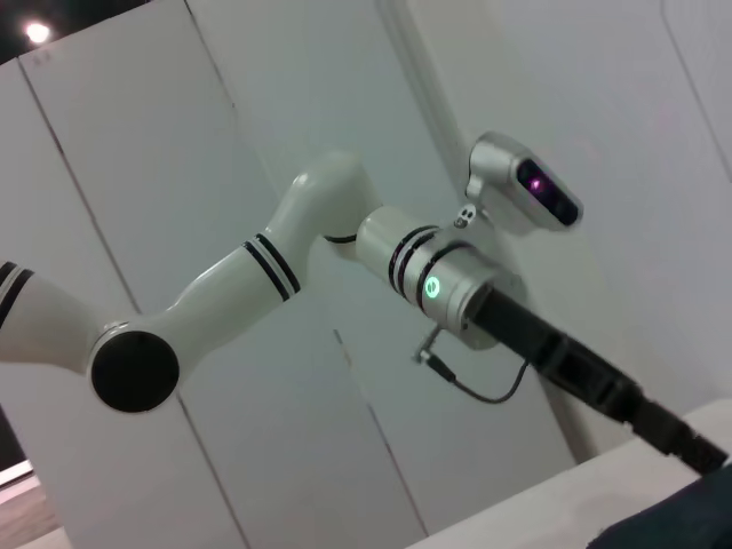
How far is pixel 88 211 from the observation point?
165.6 centimetres

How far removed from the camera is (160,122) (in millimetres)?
1625

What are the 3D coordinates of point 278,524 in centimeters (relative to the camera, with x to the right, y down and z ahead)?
(-22.9, 59.8, 168.1)

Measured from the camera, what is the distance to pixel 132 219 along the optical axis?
164.7 cm

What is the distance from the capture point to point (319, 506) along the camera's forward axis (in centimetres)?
167.6

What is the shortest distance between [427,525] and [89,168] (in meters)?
1.17

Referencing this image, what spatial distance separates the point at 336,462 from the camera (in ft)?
5.47

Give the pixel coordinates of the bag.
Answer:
[687,520]

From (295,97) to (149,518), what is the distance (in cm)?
105.2

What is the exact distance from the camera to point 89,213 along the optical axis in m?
1.66

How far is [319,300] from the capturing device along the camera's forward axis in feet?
5.39

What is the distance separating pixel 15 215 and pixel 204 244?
45.5 centimetres

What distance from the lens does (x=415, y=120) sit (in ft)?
4.72

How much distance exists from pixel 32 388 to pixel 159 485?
1.250 ft

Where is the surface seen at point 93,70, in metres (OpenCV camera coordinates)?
(-0.658, -0.484, 1.641)
